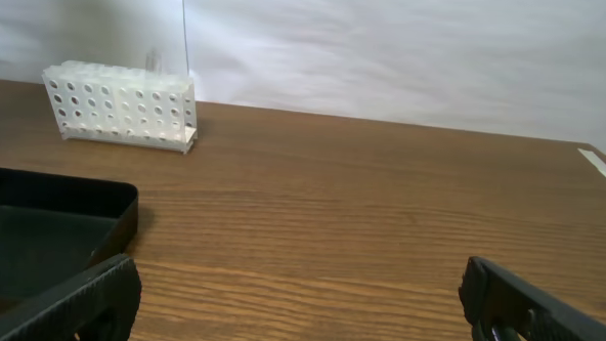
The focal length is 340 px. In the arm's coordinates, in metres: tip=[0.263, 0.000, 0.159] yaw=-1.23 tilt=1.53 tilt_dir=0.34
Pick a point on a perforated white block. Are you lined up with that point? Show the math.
Perforated white block: at (120, 104)
Spot straight below the gripper: below the image
Offset right in the image ≈ -0.237 m
Offset up in the image ≈ 0.352 m
Image right, in the arm's axes = (cos(yaw), sin(yaw)) = (cos(-1.23), sin(-1.23)) = (0.334, -0.942)
Image up, in the arm's axes = (-sin(yaw), cos(yaw)) = (0.942, 0.334)
Move = offset right × image right + offset up × image up = -0.237 × (0.334, -0.942) + 0.352 × (0.942, 0.334) = (0.252, 0.341) m
New position = tip + move = (0.263, 0.000) + (0.252, 0.341) = (0.515, 0.341) m
Distance to move = √(0.252² + 0.341²) = 0.424 m
Lined up (within 0.02 m)? 0.424 ≥ 0.02, so no
